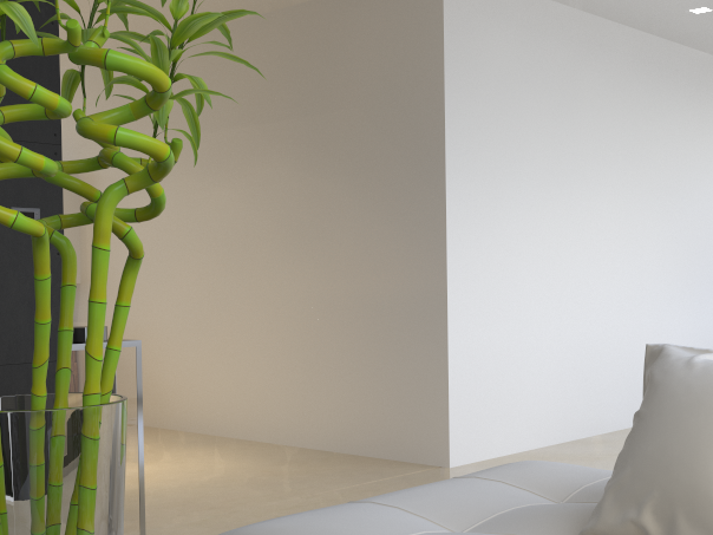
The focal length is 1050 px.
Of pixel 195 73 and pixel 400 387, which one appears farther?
pixel 195 73

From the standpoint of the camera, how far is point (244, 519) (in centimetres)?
481

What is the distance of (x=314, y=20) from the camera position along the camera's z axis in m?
6.80

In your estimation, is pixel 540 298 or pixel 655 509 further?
pixel 540 298

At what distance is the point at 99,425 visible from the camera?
1222 millimetres

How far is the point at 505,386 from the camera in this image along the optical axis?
21.1ft

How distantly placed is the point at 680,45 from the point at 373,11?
2.95m

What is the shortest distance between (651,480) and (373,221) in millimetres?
4385

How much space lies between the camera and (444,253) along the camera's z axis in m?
6.05

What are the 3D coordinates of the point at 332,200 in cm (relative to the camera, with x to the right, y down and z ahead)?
(-15, -43, 669)

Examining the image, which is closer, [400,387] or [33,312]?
[33,312]

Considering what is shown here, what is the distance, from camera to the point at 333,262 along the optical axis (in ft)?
21.9

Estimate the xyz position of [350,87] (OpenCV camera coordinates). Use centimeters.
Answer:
(-4, -111, 658)

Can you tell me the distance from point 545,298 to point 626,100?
68.8 inches

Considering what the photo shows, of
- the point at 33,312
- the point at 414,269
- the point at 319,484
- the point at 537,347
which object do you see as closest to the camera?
the point at 33,312

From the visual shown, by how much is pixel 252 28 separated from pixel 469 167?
2.00 metres

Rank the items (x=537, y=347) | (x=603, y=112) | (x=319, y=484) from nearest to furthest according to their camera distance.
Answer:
(x=319, y=484) → (x=537, y=347) → (x=603, y=112)

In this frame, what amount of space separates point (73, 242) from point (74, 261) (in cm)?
758

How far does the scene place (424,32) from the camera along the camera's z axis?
616 cm

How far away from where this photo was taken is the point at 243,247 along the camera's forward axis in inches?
288

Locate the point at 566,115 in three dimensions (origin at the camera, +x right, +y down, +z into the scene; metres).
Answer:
(1.39, -1.01, 6.96)

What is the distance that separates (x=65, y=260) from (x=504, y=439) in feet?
17.3

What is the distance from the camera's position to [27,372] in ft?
12.2
